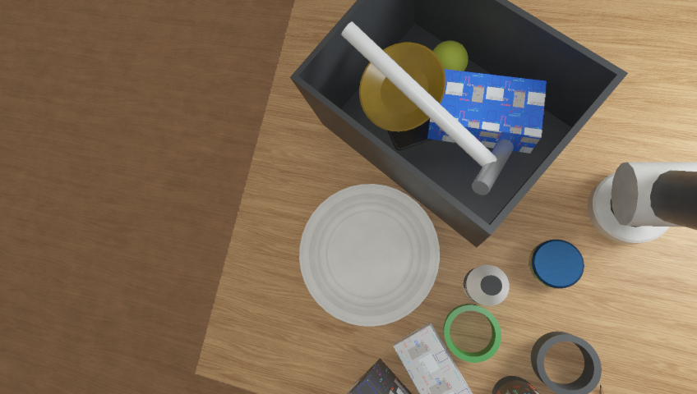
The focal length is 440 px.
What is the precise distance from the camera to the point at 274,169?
36.66 inches

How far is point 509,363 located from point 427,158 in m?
0.402

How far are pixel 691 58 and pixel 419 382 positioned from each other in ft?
2.536

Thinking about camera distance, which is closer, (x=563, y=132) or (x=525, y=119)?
(x=525, y=119)

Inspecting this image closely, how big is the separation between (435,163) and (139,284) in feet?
4.642

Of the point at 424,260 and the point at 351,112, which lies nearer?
the point at 424,260

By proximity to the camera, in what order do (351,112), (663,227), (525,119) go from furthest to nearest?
(351,112), (663,227), (525,119)

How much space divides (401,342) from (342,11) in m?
0.706

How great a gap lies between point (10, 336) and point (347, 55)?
6.350 feet

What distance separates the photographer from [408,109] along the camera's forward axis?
73.7 cm

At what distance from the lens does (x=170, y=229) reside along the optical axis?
1.784m

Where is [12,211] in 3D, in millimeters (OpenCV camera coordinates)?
(-1488, 64, 1948)

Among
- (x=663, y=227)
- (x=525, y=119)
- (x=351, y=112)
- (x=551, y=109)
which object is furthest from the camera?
(x=351, y=112)

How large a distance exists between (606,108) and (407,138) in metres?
0.397

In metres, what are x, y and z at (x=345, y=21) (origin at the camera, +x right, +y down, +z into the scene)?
(-0.005, -0.287, 0.719)

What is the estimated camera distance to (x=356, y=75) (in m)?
0.876

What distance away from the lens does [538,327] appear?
777 mm

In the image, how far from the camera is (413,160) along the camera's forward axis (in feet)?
2.871

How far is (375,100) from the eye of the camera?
29.80 inches

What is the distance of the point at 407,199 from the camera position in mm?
842

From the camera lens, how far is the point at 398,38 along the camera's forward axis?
2.999ft

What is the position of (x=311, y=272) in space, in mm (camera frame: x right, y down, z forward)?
(-71, 146, 855)
